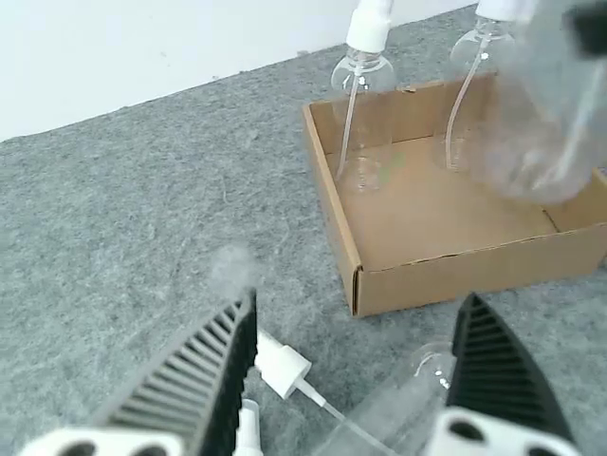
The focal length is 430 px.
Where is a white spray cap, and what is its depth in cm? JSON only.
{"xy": [370, 23], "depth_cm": 23.4}
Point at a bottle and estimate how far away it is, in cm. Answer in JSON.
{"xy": [363, 80], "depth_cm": 26.1}
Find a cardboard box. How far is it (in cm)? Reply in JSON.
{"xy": [427, 239], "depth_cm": 29.0}
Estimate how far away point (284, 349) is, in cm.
23.2
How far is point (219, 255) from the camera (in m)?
0.300
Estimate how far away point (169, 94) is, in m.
0.443
